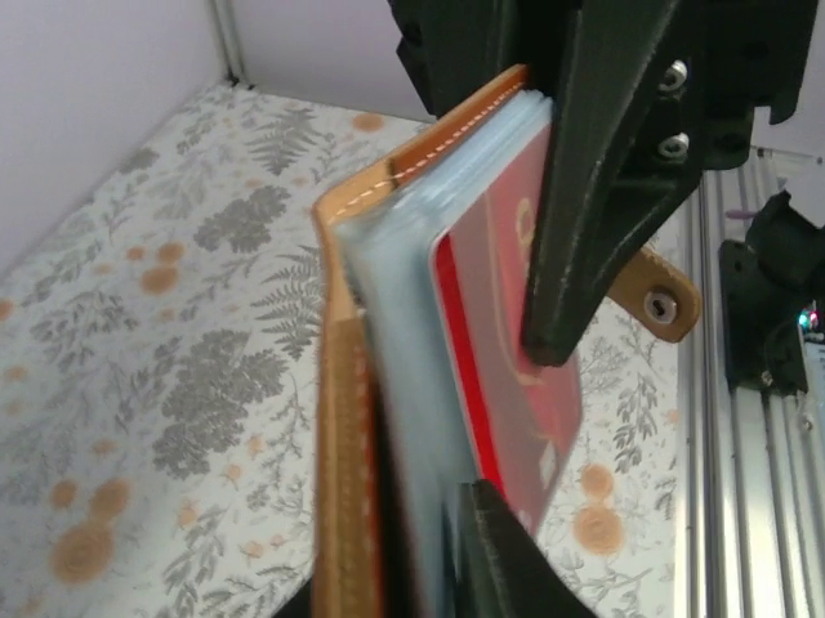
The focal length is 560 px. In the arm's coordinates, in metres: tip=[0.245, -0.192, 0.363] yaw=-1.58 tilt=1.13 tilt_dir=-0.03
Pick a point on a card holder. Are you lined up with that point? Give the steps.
Card holder: at (351, 578)
Where the gripper would land if lowered vertically: (438, 509)
Error right in the image ~ -0.011 m
Error up in the image ~ -0.019 m
Image right, in the arm's axes = (cos(yaw), sin(yaw)) = (cos(-1.58), sin(-1.58)) = (-0.009, -1.000)
Image up, in the arm's axes = (-sin(yaw), cos(yaw)) = (1.000, -0.009)
Move = error right * image right + error up * image up = -0.011 * (-0.009, -1.000) + (-0.019) * (1.000, -0.009) = (-0.019, 0.011) m
Target = tip + move = (0.245, -0.192) + (-0.019, 0.011) = (0.226, -0.181) m
Length of the move = sqrt((-0.019)**2 + 0.011**2) = 0.022 m
Lined up (within 0.02 m)? 0.022 >= 0.02, so no
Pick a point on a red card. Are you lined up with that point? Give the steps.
Red card: at (522, 398)
Where the gripper would land if lowered vertically: (438, 509)
Error right in the image ~ 0.017 m
Error up in the image ~ 0.023 m
Image right, in the arm's axes = (cos(yaw), sin(yaw)) = (cos(-1.58), sin(-1.58)) = (-0.009, -1.000)
Image up, in the arm's axes = (-sin(yaw), cos(yaw)) = (1.000, -0.009)
Move = error right * image right + error up * image up = 0.017 * (-0.009, -1.000) + 0.023 * (1.000, -0.009) = (0.023, -0.017) m
Target = tip + move = (0.245, -0.192) + (0.023, -0.017) = (0.268, -0.209) m
Length of the move = sqrt(0.023**2 + (-0.017)**2) = 0.029 m
Lined up (within 0.02 m)? 0.029 >= 0.02, so no
